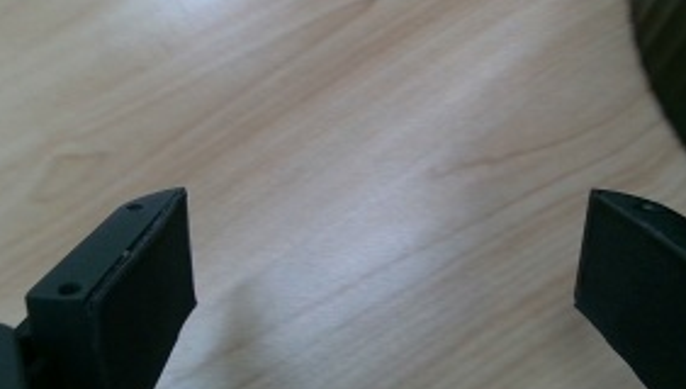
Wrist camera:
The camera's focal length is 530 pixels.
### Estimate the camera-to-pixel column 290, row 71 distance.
roughly 15.2 cm

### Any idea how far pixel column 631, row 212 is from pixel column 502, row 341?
roughly 4.8 cm

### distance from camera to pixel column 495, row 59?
roughly 15.2 cm

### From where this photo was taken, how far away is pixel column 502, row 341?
roughly 12.0 cm

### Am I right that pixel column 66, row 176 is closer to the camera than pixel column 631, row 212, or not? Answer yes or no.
no

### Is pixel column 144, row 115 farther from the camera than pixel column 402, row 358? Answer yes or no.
yes

